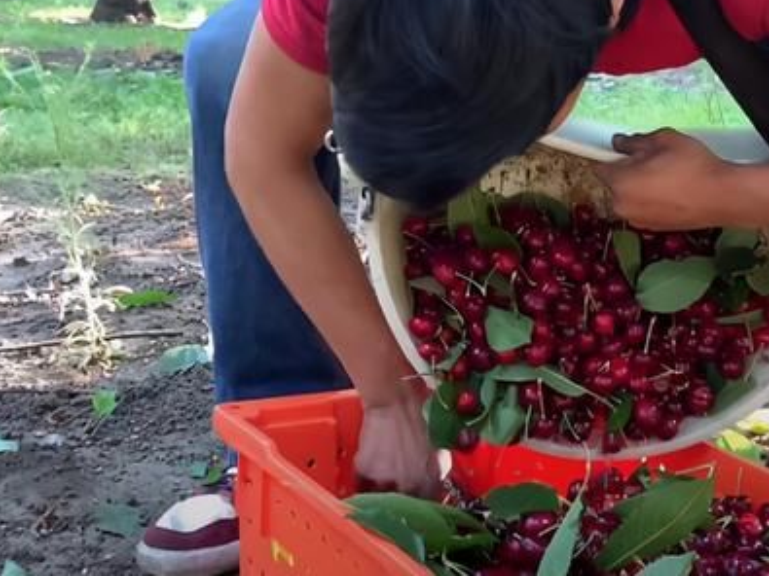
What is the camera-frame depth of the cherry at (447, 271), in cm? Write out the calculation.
Edge pixels: (446, 252), (446, 289)
Actual size across the view ≈ 4.1 cm
Apparent size = 289 − 252 = 37 px
Focal length ≈ 1360 px
Depth = focal length × actual size ÷ apparent size = 1360 × 4.1 ÷ 37 = 150.7 cm
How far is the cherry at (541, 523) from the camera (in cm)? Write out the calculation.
Edge pixels: (517, 525), (556, 525)
Actual size across the view ≈ 4.0 cm
Apparent size = 556 − 517 = 39 px
Depth = focal length × actual size ÷ apparent size = 1360 × 4.0 ÷ 39 = 139.5 cm
